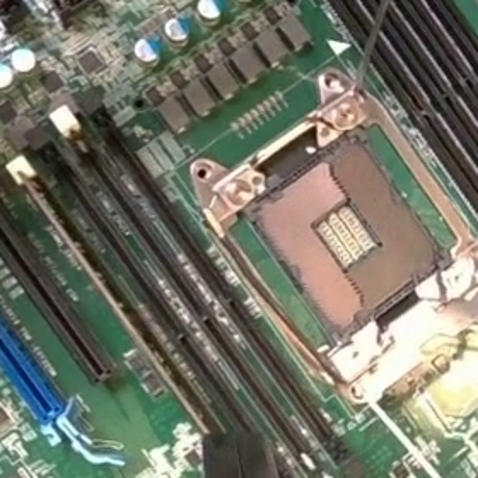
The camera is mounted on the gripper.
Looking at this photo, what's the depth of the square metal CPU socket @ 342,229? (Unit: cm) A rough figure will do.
24 cm.
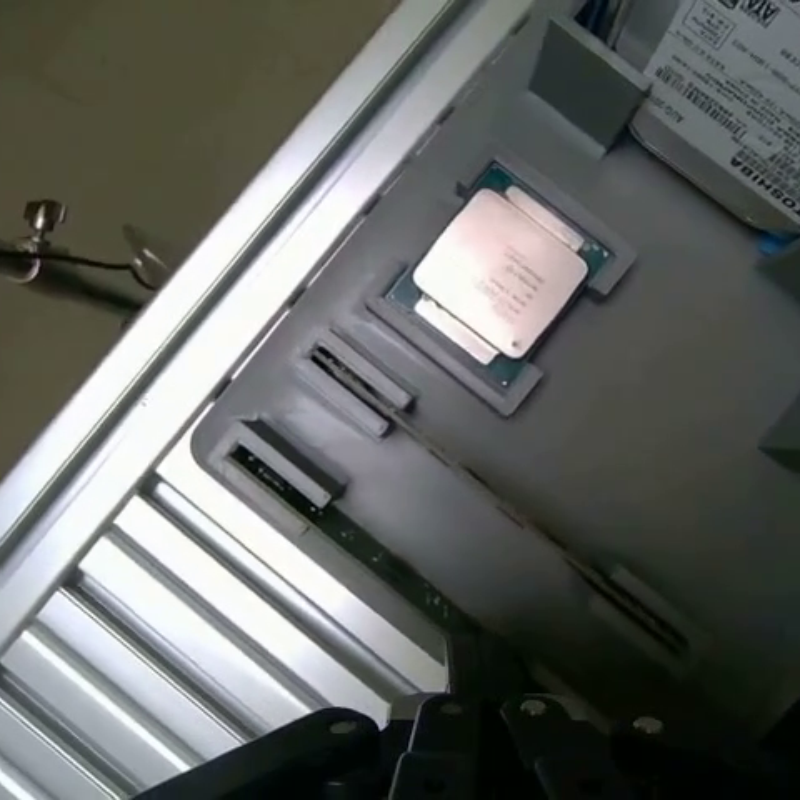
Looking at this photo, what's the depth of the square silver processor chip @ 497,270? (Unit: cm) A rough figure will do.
20 cm.
